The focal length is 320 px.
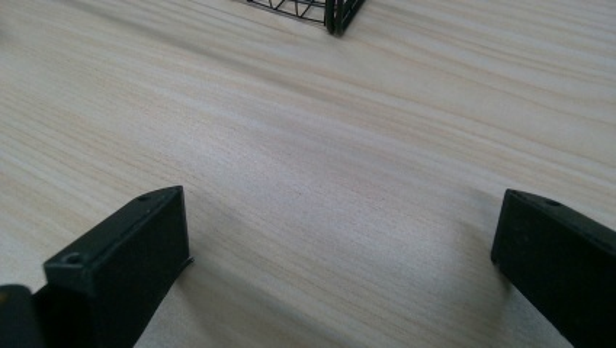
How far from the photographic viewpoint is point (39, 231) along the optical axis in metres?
0.103

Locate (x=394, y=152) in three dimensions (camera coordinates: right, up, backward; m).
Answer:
(0.032, 0.008, -0.114)

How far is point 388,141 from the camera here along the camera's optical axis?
117 mm

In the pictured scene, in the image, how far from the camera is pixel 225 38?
140 mm

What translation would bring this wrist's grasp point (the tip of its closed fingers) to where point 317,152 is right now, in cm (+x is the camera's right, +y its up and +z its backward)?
(-0.5, 1.6, -0.2)

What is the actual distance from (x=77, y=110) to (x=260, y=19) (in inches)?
3.40

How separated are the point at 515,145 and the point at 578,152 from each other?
0.074ft

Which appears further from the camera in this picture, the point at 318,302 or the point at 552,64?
the point at 552,64

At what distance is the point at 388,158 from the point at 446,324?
0.055 m

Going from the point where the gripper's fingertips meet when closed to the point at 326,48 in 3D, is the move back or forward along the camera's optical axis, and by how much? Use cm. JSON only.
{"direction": "forward", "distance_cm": 2.5}

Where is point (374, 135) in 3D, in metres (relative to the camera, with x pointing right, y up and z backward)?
(0.025, 0.015, -0.118)

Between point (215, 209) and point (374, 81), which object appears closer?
point (215, 209)

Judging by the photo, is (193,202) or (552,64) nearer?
(193,202)

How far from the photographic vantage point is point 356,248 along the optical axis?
100 millimetres

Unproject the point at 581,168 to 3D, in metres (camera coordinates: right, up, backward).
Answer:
(0.098, 0.002, -0.111)

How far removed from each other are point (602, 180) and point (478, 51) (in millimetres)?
68

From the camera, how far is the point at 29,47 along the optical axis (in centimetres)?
13.9

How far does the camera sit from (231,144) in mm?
117

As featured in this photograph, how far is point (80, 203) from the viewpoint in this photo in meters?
0.107

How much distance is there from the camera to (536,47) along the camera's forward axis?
136 millimetres

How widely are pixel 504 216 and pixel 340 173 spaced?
51mm

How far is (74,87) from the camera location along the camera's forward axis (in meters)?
0.129

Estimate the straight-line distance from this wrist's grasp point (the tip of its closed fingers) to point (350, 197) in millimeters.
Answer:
8

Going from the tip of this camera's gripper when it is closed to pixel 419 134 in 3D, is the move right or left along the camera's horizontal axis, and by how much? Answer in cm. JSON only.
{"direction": "right", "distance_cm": 3.3}
